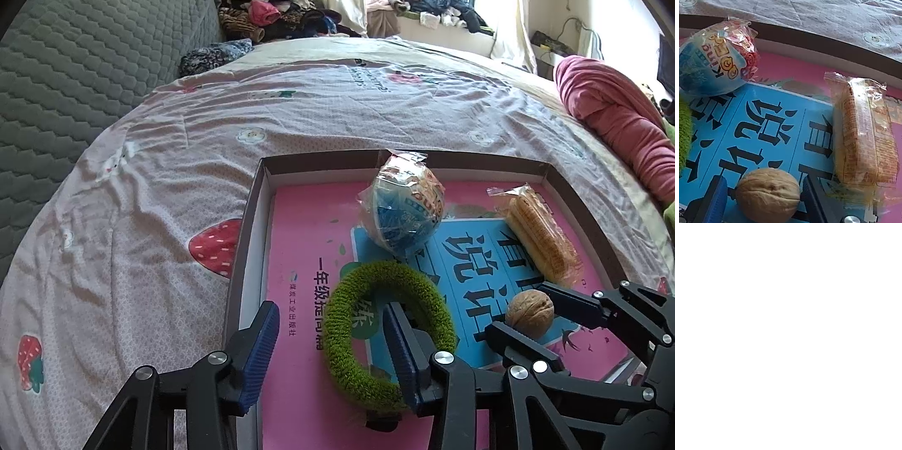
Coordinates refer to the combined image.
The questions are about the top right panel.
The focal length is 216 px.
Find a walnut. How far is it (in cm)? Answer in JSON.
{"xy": [770, 195], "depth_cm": 10.2}
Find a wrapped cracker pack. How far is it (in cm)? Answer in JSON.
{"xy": [863, 139], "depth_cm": 12.3}
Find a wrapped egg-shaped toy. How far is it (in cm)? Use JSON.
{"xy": [716, 69], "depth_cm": 14.2}
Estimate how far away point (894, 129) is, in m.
0.16
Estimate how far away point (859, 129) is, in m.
0.13
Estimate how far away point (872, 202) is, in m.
0.13
